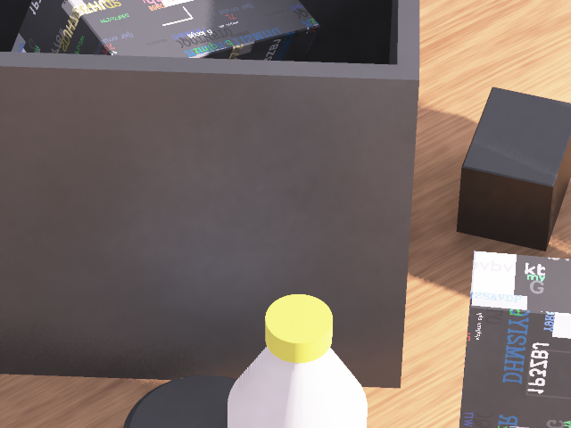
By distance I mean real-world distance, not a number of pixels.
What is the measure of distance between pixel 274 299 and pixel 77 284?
4.02 inches

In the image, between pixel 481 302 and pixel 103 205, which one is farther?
pixel 103 205

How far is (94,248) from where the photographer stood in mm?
1311

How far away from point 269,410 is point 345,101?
6.45 inches

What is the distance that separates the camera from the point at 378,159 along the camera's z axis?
1.259 metres

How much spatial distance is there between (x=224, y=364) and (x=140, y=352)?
0.147 ft

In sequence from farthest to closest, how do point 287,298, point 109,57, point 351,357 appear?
point 351,357 > point 109,57 > point 287,298

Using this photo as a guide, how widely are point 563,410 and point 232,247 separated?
0.194 metres

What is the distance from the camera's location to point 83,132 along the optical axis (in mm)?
1255

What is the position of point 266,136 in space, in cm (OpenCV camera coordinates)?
(-0.9, -3.8, 125.2)

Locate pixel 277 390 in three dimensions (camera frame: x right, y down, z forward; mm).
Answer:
(-4, 80, 1157)

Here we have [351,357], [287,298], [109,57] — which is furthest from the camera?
[351,357]

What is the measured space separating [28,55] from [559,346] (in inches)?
11.33

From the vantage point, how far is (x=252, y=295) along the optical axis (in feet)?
4.366

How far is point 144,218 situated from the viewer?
129.4 cm

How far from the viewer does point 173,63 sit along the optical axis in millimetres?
1229

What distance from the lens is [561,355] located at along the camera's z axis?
120.1 centimetres

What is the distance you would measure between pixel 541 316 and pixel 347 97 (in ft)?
0.470

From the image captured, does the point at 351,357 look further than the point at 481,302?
Yes

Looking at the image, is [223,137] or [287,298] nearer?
[287,298]

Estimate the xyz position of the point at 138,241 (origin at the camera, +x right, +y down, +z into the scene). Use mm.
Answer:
(-74, 14, 1306)

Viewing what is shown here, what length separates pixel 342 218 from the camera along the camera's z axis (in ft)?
4.228

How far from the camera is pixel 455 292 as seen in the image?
1427 mm
